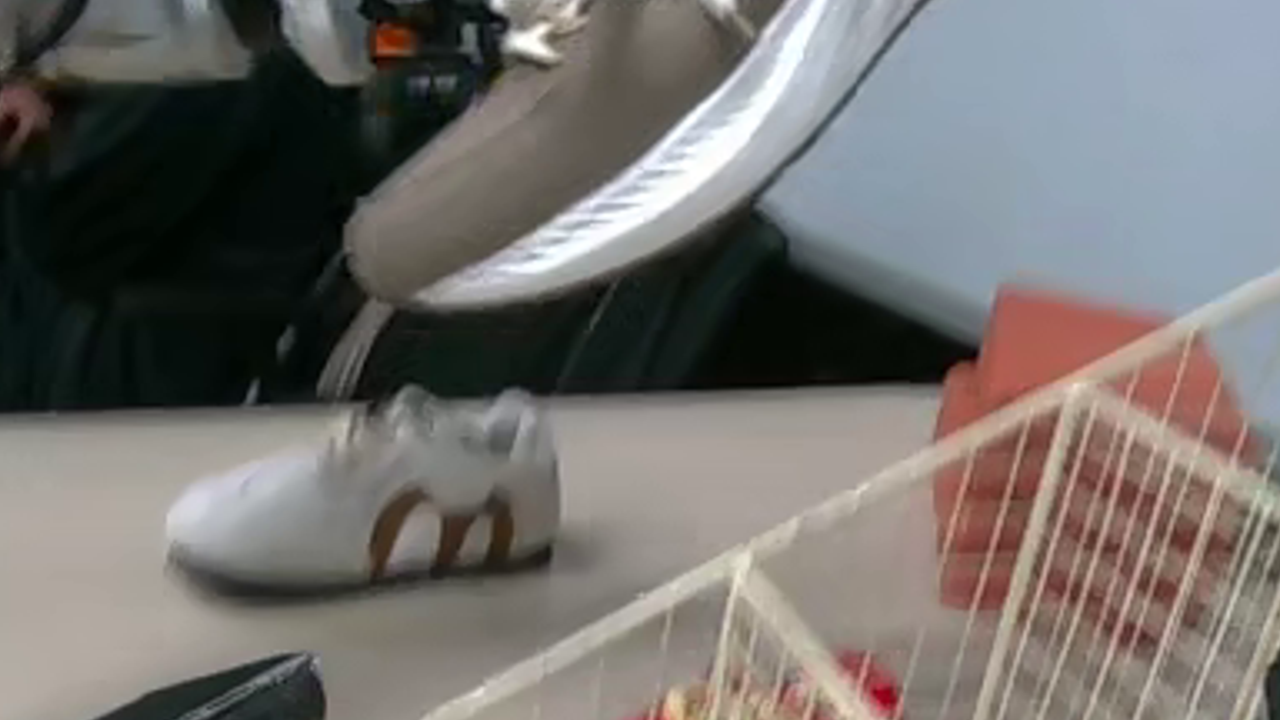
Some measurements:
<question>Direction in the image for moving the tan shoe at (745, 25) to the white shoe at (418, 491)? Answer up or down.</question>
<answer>Down</answer>
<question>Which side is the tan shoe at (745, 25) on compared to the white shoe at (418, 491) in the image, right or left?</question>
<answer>Right</answer>
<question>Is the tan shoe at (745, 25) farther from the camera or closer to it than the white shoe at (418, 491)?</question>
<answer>Closer</answer>
